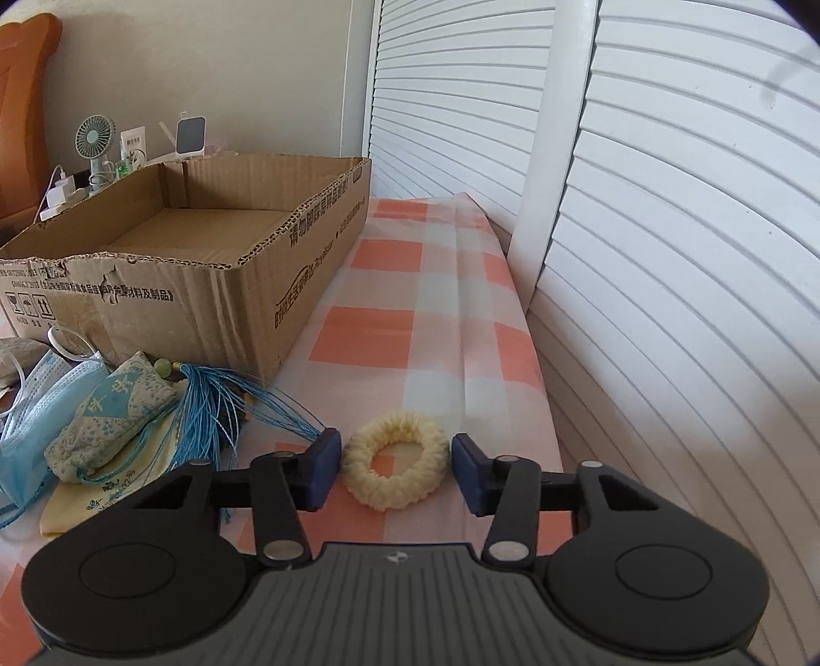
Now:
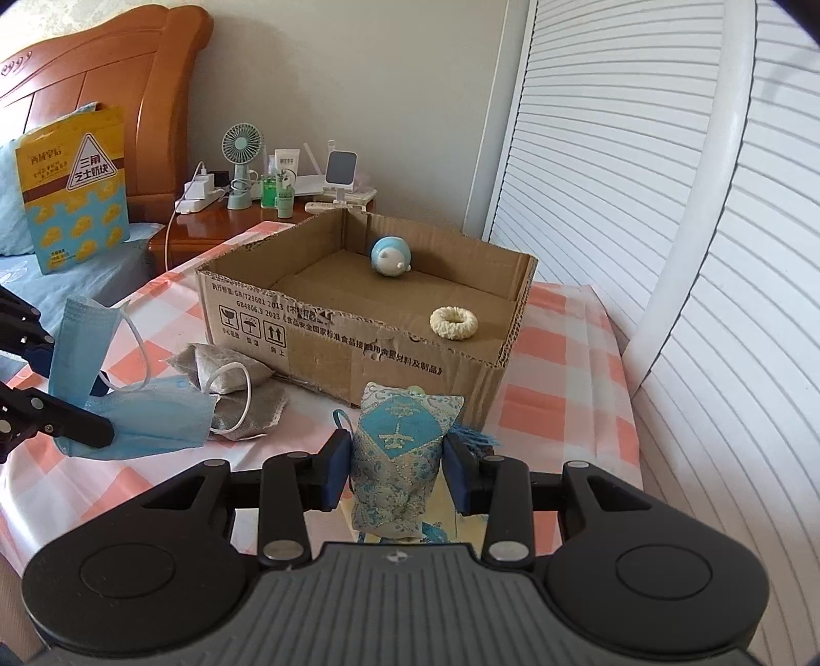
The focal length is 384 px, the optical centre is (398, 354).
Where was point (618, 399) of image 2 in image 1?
[499, 303]
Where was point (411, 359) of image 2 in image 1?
[140, 290]
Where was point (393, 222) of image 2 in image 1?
[209, 161]
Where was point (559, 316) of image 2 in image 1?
[418, 223]
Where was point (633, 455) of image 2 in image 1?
[529, 373]
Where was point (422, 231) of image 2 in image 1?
[240, 163]
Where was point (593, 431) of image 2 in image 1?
[459, 348]
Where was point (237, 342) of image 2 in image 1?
[30, 329]
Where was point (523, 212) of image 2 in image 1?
[392, 141]
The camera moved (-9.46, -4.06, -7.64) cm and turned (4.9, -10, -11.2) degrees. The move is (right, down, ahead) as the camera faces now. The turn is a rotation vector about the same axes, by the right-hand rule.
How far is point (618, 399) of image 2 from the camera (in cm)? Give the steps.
Match in image 1: (499, 303)
Lens distortion: too large to triangulate
Depth ≈ 33.3 cm
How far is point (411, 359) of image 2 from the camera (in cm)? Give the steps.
Match in image 1: (140, 290)
Lens distortion: too large to triangulate
Depth ≈ 24.5 cm
